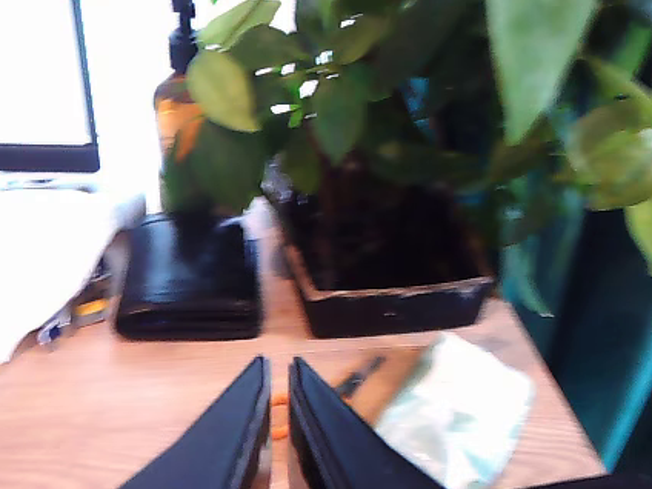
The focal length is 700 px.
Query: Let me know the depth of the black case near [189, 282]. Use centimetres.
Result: Looks like 47 cm.
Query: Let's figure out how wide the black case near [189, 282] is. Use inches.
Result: roughly 3 in
